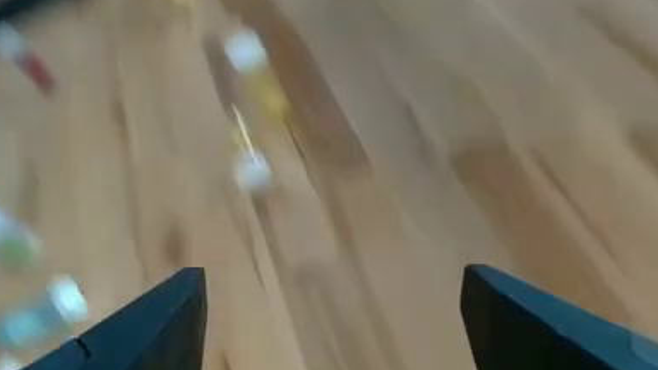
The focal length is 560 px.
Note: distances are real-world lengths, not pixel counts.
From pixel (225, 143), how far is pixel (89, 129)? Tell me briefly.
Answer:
Around 16 cm, point to point.
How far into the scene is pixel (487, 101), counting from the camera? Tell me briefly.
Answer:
Depth: 39 cm.
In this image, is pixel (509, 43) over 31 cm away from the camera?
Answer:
Yes
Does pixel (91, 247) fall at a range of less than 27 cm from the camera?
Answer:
No
